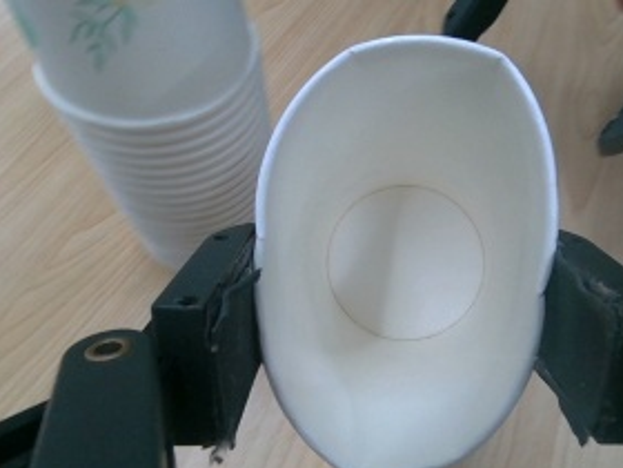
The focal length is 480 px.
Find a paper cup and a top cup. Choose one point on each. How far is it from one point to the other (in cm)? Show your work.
Paper cup: at (406, 183), depth ≈ 13.5 cm
Top cup: at (141, 59), depth ≈ 13.1 cm
Gap in the image plane ≈ 8.0 cm
Depth gap = 13.5 - 13.1 = 0.4 cm
Distance = √(gap in the image plane² + depth gap²) = √(8.0² + 0.4²) = 8.0 cm
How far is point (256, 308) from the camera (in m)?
0.095
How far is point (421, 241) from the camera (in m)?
0.141
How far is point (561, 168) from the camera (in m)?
0.280
